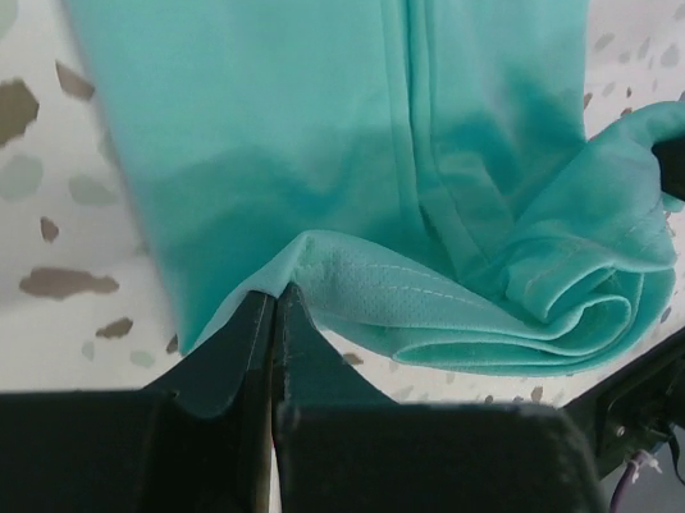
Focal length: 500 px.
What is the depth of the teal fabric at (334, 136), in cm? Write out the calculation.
Physical span ≈ 19.5 cm
Edges: (113, 136), (671, 136)
Apparent span = 671 − 113 = 558 px
Distance = focal length × physical span ÷ apparent span = 500 × 19.5 ÷ 558 = 17.5 cm
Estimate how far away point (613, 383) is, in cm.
41.1
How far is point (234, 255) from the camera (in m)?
0.193
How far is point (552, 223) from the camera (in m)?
0.178
